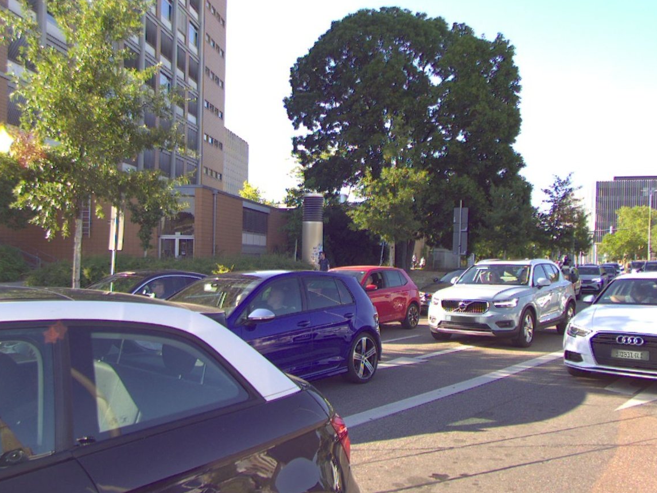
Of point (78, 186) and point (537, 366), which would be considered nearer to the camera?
point (537, 366)

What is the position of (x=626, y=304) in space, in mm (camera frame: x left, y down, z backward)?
(-3738, 716, -7797)

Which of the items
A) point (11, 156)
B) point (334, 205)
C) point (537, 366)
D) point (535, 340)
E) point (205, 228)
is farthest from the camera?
point (334, 205)

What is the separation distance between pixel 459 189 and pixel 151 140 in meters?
28.7

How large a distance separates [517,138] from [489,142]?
223 cm

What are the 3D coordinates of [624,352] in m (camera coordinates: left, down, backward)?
(-3.53, 1.24, -7.43)

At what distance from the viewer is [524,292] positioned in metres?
11.1

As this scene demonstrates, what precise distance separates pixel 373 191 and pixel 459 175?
1867 centimetres

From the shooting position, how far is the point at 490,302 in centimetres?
1080

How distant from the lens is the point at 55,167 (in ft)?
31.3

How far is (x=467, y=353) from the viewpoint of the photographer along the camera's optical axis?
9803 mm

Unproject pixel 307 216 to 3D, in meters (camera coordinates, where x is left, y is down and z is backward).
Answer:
(1.00, -1.30, -26.06)

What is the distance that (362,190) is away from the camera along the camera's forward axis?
63.6ft

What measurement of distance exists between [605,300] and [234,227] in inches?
1098

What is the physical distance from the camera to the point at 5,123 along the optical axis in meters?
8.92

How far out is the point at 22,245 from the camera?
30.1 m

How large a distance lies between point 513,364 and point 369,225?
11.2 metres

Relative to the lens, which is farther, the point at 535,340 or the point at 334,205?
the point at 334,205

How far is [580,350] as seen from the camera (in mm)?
7733

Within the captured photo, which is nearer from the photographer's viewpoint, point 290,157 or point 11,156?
point 11,156

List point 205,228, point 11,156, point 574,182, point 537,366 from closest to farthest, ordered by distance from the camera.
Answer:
point 537,366, point 11,156, point 205,228, point 574,182

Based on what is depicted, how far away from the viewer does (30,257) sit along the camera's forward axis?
3007cm

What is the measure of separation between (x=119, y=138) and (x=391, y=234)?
10.6m
